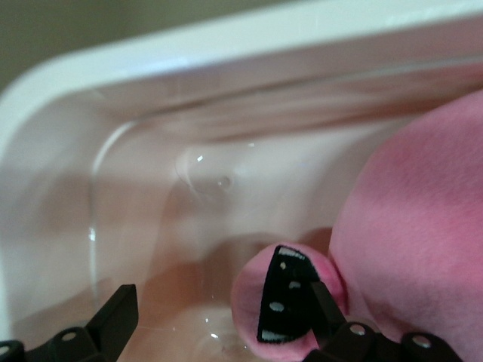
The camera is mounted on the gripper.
(1) Lateral shift needed to align the end effector with the toy at (x=423, y=227) (cm)? No need to be exact. Leave out the unit. Use signs: + is left.
Solution: -9
(2) Is the toy at (x=423, y=227) higher or lower than the gripper's aim point in the wrist camera, and by what distance (cm)? No need to be exact. Leave out the unit. Use signs: + is up.
Solution: 4
(3) Say the depth of the toy at (x=423, y=227). Report lengths in cm. No need to be exact. Leave out the unit.
Solution: 13
